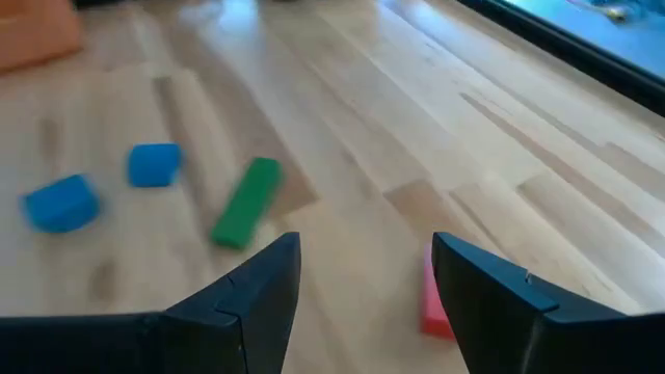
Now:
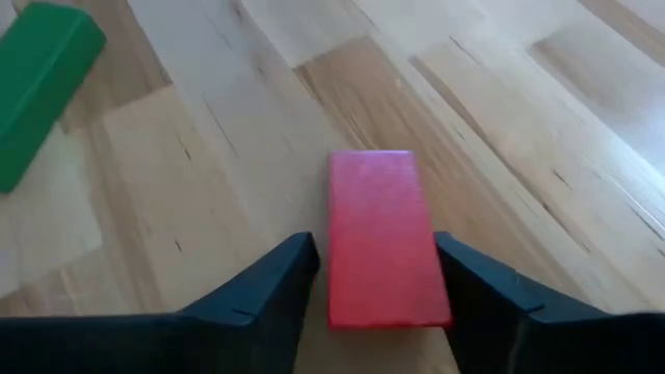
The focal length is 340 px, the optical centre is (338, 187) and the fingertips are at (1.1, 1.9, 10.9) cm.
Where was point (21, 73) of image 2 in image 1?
[254, 194]
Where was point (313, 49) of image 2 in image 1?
[394, 184]
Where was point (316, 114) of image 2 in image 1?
[398, 221]
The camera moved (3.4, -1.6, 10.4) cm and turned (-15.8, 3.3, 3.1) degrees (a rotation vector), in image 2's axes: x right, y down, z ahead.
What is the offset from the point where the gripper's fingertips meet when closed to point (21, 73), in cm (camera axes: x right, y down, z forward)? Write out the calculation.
In image 1: (254, 194)
Lens distortion: small
With the camera's turn undone = (254, 194) rotated by (15.8, -3.3, -3.1) degrees = (228, 103)
Disparity in x = 228 - 21 = 207 px
Pixels from centre = 228 - 338 = -110 px
Depth = (focal length * move right - pixels from centre * move ahead) / disparity = (340 * 3.4 - (-110) * 10.4) / 207 = (1156 - (-1144)) / 207 = 2300 / 207 = 11.1 cm
Right of the camera ~ -10.5 cm
Down from the camera ~ -3.8 cm
Offset = (right, down, depth) - fingertips = (-10.5, -3.8, 11.1) - (1.1, 1.9, 10.9) = (-11.6, -5.7, 0.2) cm
Between the fingers? no
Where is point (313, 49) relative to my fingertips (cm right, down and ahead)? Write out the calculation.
In image 1: (394, 184)
Lens distortion: small
With the camera's turn undone = (394, 184) rotated by (15.8, -3.3, -3.1) degrees = (373, 85)
Disparity in x = 373 - 313 = 60 px
Pixels from centre = 373 - 338 = 35 px
Depth = (focal length * move right - pixels from centre * move ahead) / disparity = (340 * 3.4 - 35 * 10.4) / 60 = (1156 - 364) / 60 = 792 / 60 = 13.2 cm
Right of the camera = (x - centre x) * depth / focal length = (313 - 338) * 13.2 / 340 = -1.0 cm
Down from the camera = (y - centre y) * depth / focal length = (49 - 187) * 13.2 / 340 = -5.4 cm
Offset = (right, down, depth) - fingertips = (-1.0, -5.4, 13.2) - (1.1, 1.9, 10.9) = (-2.1, -7.3, 2.3) cm
Between the fingers? no
